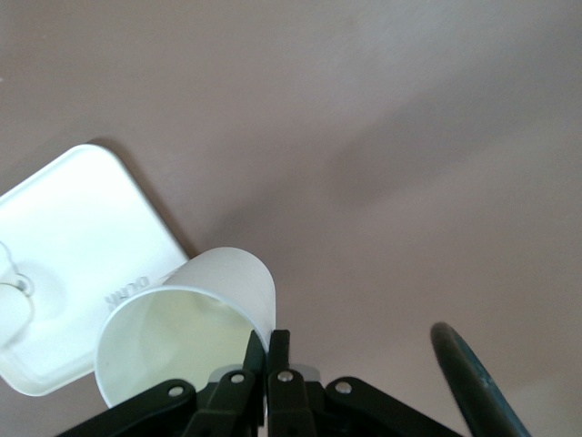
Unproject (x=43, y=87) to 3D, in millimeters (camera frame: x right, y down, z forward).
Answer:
(-239, -126, 333)

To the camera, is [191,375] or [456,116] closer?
[191,375]

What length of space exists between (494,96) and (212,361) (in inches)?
12.32

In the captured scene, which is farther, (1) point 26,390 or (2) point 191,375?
(1) point 26,390

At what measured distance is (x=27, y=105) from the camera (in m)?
0.340

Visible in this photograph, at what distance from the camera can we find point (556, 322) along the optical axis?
1.222 feet

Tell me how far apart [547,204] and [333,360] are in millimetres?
277

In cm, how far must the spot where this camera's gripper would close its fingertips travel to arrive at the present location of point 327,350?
26.3

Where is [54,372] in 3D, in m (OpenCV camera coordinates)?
(-0.306, 0.196, 0.447)

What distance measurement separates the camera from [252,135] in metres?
0.334

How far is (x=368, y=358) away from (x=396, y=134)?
251 mm

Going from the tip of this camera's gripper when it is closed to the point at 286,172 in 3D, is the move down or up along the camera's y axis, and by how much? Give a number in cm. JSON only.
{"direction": "up", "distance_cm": 10.6}

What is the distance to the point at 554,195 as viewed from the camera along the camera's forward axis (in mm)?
331

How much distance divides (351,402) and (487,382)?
0.121 feet

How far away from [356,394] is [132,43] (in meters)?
0.341

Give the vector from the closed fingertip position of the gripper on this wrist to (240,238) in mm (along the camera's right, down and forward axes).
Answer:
(-44, -40, 205)

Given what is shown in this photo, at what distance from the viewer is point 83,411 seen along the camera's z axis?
0.464 metres

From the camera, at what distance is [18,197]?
36.8 centimetres

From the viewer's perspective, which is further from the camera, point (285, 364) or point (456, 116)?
point (456, 116)

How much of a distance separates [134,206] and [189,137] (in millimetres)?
95

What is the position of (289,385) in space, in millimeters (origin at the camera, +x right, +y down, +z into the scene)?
(-1, 53, 112)

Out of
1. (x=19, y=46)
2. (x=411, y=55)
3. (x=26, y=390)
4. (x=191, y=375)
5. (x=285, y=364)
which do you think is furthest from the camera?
(x=26, y=390)

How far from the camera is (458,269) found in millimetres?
362

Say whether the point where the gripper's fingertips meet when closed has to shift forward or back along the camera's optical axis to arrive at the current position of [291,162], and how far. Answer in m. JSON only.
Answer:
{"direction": "forward", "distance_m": 0.176}

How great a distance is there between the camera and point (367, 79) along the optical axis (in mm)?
311

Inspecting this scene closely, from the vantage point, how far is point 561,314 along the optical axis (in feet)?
1.211

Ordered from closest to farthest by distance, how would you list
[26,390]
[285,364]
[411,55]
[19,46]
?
[285,364], [411,55], [19,46], [26,390]
